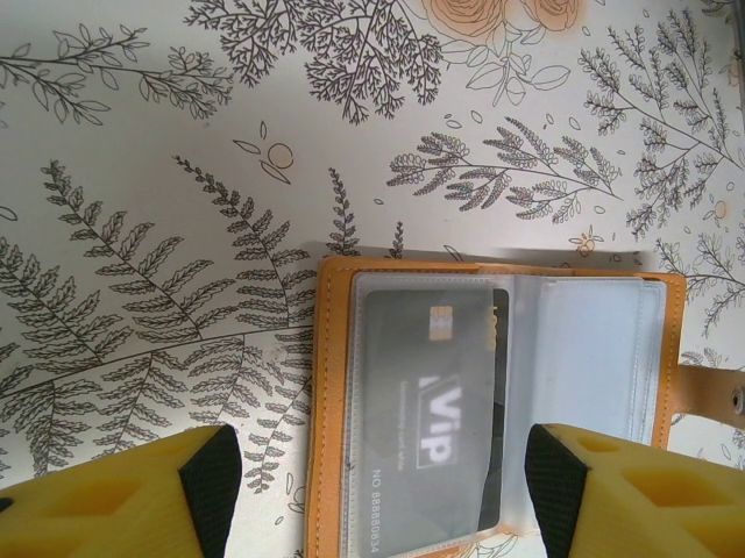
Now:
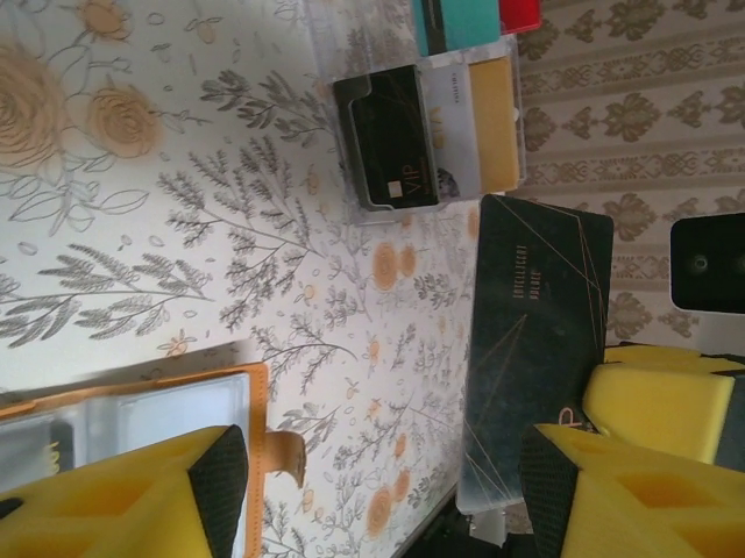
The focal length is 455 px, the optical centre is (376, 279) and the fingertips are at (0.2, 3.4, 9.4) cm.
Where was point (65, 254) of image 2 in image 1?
[503, 126]
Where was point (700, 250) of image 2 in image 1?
out of view
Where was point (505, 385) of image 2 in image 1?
out of view
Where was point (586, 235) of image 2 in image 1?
out of view
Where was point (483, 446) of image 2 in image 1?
out of view
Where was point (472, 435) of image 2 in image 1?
out of view
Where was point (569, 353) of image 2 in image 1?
out of view
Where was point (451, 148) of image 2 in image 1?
out of view
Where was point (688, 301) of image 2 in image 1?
out of view
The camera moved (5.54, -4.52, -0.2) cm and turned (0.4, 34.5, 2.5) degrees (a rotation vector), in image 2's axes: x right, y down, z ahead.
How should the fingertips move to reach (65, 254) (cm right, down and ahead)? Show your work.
Match in image 1: (503, 126)
Lens distortion: small
Without the rotation = (503, 126) rotated by (-0.4, -34.5, -2.5) degrees = (213, 127)
Parallax in x = 213 - 65 = 148 px
Pixels from centre = 213 - 376 = -163 px
Depth = (focal length · move right - pixels from centre · move ahead) / parallax = (455 · 5.54 - (-163) · (-0.2)) / 148 = (2520.7 - 32.6) / 148 = 2488.1 / 148 = 16.8 cm
Right of the camera = (x - centre x) · depth / focal length = (65 - 376) · 16.8 / 455 = -11.5 cm
Down from the camera = (y - centre y) · depth / focal length = (254 - 279) · 16.8 / 455 = -0.9 cm
Offset = (right, down, depth) - fingertips = (-11.5, -0.9, 16.8) - (0.2, 3.4, 9.4) = (-11.7, -4.3, 7.4) cm
Between the fingers? no
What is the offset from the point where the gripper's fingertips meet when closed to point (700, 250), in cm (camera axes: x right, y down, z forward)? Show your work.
Match in image 1: out of view, so can't triangulate
Depth by eye ≈ 19.2 cm
Right of the camera = (x - centre x) · depth / focal length = (700 - 376) · 19.2 / 455 = 13.7 cm
Down from the camera = (y - centre y) · depth / focal length = (250 - 279) · 19.2 / 455 = -1.2 cm
Offset = (right, down, depth) - fingertips = (13.7, -1.2, 19.2) - (0.2, 3.4, 9.4) = (13.5, -4.6, 9.8) cm
Between the fingers? no
